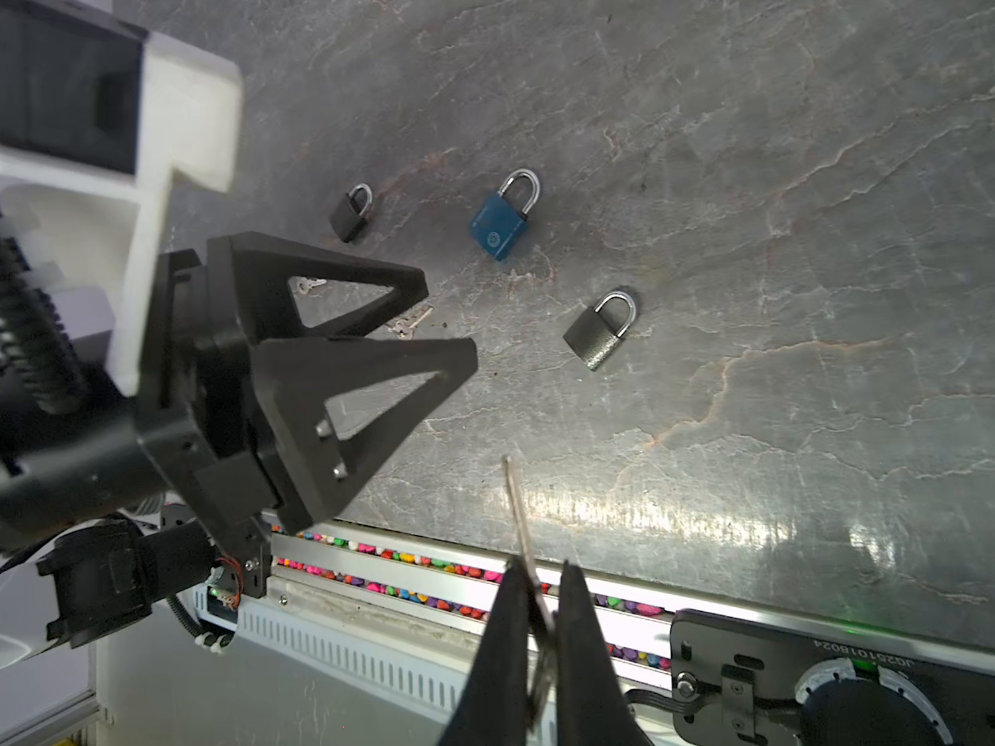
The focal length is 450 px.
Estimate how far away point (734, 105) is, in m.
0.27
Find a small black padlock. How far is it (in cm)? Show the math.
Pixel: (348, 217)
Edge pixels: (337, 235), (369, 188)
Size in pixels = √((369 - 337)² + (235 - 188)²) = 57 px
True size ≈ 5.0 cm
Depth = focal length · true size / size in pixels = 450 · 5.0 / 57 = 39.5 cm
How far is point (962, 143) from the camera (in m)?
0.22
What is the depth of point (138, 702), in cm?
57.3
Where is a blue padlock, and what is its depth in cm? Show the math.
Pixel: (498, 226)
Edge pixels: (482, 246), (534, 173)
Size in pixels = √((534 - 482)² + (246 - 173)²) = 90 px
True size ≈ 6.4 cm
Depth = focal length · true size / size in pixels = 450 · 6.4 / 90 = 32.0 cm
